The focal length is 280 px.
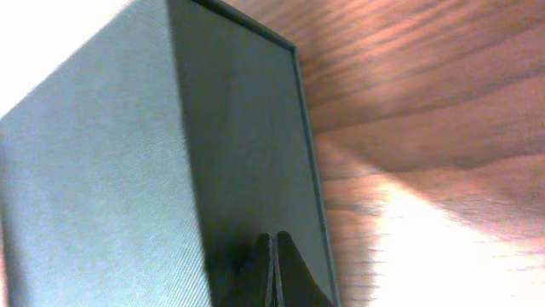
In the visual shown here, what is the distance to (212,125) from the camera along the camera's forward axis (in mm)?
96

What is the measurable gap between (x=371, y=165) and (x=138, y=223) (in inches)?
3.98

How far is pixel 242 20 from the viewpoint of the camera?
11.6cm

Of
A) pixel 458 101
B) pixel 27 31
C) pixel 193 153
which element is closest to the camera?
pixel 193 153

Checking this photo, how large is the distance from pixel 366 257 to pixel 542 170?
0.075 m

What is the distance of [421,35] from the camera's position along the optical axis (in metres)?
0.115

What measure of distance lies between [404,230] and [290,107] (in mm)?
76

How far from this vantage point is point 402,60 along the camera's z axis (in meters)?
0.120

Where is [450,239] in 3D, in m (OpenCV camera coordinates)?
(0.074, 0.036, 0.113)

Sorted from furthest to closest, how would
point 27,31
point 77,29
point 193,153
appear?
1. point 27,31
2. point 77,29
3. point 193,153

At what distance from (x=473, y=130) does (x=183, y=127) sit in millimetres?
108

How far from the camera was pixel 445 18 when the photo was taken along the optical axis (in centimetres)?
11.0

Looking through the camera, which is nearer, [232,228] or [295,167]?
[232,228]

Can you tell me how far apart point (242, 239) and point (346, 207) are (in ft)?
0.206

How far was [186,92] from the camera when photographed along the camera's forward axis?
3.57 inches

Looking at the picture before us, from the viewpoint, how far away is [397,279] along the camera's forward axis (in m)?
0.125

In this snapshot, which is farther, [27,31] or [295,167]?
[27,31]

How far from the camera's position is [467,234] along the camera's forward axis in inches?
4.31

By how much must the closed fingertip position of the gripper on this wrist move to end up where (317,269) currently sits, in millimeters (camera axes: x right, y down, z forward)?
(22, 20, 35)

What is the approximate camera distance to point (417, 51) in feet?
0.382

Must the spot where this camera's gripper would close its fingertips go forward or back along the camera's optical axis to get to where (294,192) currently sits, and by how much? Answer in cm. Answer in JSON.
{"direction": "forward", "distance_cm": 2.9}

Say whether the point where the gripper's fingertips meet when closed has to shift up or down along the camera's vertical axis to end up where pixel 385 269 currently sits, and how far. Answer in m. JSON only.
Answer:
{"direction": "down", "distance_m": 0.019}

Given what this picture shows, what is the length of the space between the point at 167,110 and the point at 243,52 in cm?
4.4

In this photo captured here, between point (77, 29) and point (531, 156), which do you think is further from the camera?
point (77, 29)

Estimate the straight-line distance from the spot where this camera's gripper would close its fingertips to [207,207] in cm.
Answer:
2.7

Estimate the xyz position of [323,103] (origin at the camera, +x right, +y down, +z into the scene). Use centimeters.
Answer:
(2.7, -2.5, 14.1)

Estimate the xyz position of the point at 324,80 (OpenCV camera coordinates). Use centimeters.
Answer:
(2.8, -3.6, 14.0)
